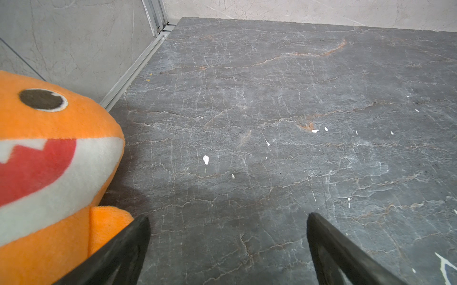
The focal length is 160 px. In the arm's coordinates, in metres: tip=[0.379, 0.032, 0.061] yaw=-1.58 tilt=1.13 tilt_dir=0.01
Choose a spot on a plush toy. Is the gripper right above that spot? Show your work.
Plush toy: at (49, 160)
Going straight down, the gripper lands at: (229, 239)
Offset right in the picture ≈ -0.106 m
Offset up in the picture ≈ 0.030 m
Picture right, in the arm's axes = (cos(yaw), sin(yaw)) = (cos(-1.58), sin(-1.58)) = (-0.009, -1.000)
Picture up, in the arm's axes = (-sin(yaw), cos(yaw)) = (1.000, -0.009)
Move = offset right * picture right + offset up * picture up = -0.106 * (-0.009, -1.000) + 0.030 * (1.000, -0.009) = (0.031, 0.106) m
New position = tip + move = (0.379, 0.032) + (0.031, 0.106) = (0.410, 0.138) m
Distance to move = sqrt(0.031^2 + 0.106^2) = 0.110 m
Lined up (within 0.02 m)? 0.110 >= 0.02, so no
